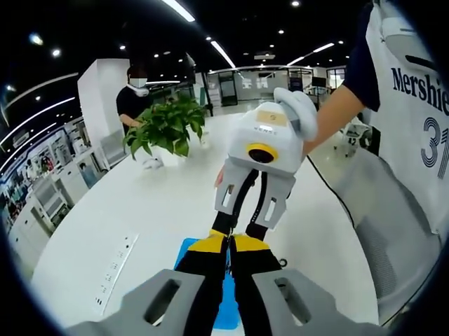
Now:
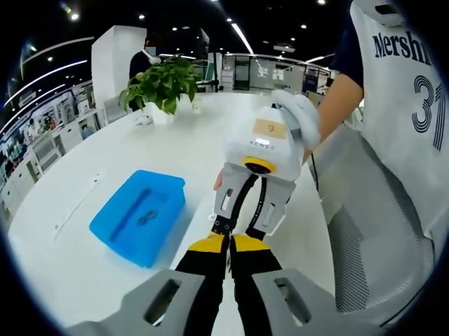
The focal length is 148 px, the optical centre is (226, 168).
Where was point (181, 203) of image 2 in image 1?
hidden
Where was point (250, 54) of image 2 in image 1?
[232, 68]
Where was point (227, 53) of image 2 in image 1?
[210, 71]
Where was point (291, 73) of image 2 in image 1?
[275, 79]
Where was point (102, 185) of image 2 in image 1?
[138, 252]
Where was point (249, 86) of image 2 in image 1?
[237, 100]
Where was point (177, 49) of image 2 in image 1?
[161, 75]
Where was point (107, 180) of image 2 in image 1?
[142, 244]
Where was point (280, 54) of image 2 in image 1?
[261, 63]
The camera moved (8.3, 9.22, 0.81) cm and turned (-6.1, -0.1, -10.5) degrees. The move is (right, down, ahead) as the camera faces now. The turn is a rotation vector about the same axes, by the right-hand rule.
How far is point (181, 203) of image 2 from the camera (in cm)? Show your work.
Match in image 1: hidden, so can't triangulate
Depth ≈ 25.8 cm
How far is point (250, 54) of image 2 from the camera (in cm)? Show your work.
Match in image 1: (232, 68)
Lens distortion: too large to triangulate
Depth ≈ 457.6 cm
